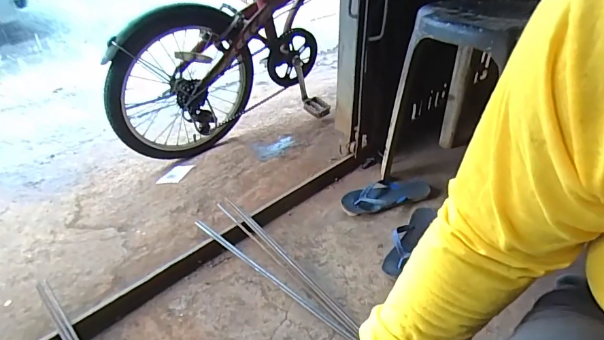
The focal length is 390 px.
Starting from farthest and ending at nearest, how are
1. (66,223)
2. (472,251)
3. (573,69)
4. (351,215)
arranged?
(66,223) > (351,215) > (472,251) > (573,69)

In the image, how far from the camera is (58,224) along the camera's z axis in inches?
39.51

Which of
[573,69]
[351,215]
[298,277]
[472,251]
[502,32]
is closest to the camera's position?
[573,69]

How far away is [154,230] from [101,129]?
1.118 metres

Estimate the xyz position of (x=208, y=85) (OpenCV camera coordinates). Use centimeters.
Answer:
(-27.9, -25.3, 116.0)

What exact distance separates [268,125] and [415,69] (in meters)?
0.701

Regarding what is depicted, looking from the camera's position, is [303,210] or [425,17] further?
[303,210]

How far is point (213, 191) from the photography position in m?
1.041

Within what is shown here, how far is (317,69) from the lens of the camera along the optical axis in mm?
2292

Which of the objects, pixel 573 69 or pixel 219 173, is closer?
pixel 573 69

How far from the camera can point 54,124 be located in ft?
6.130

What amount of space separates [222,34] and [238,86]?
0.682ft

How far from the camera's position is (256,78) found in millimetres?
2179

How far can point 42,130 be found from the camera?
181.4 cm

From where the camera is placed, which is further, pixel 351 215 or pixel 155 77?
pixel 155 77

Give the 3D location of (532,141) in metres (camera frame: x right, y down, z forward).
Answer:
(0.123, -0.015, 0.204)

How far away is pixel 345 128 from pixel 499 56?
479mm

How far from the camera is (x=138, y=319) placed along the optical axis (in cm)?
69.3

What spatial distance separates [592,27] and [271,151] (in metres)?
1.072

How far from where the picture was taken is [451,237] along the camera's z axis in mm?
348

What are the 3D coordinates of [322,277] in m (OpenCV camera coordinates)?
(0.040, 0.212, 0.759)

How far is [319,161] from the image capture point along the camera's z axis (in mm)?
1127

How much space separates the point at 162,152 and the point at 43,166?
2.129 ft
